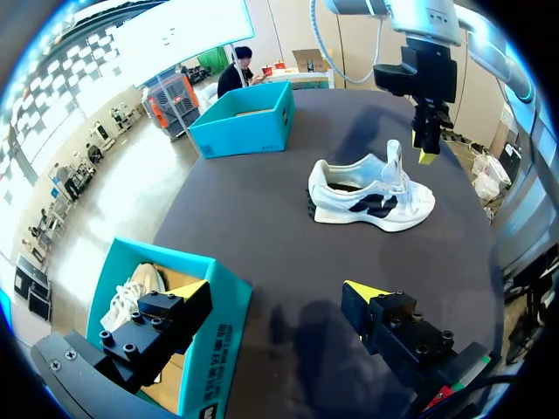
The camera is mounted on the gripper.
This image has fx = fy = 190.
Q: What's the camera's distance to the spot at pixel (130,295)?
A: 0.253 m.
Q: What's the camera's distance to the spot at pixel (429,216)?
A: 0.324 m.
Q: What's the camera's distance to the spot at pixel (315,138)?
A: 0.564 m.
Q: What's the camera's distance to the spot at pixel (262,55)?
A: 1.710 m.
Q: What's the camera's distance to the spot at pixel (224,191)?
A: 0.497 m.
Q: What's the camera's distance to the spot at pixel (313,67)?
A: 1.366 m.
